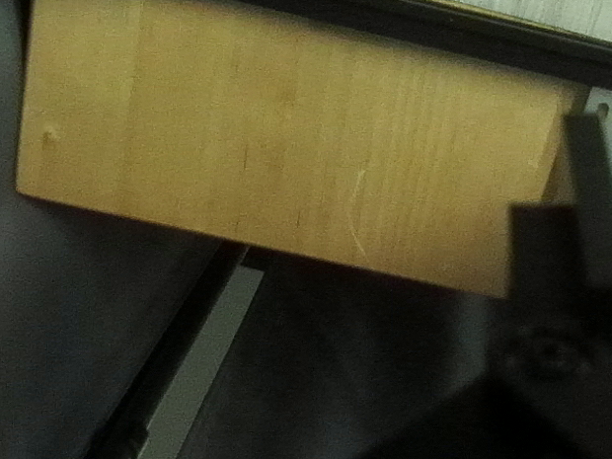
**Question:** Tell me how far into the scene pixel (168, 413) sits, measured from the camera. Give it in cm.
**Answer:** 77.7 centimetres.

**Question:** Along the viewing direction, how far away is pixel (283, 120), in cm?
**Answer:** 58.6 centimetres.

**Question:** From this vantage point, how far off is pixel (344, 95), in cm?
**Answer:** 57.4 centimetres.

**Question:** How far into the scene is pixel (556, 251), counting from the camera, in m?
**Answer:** 0.124 metres.

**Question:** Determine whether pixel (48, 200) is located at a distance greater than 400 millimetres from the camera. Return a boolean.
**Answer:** True

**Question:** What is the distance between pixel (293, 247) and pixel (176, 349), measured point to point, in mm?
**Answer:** 265 millimetres.

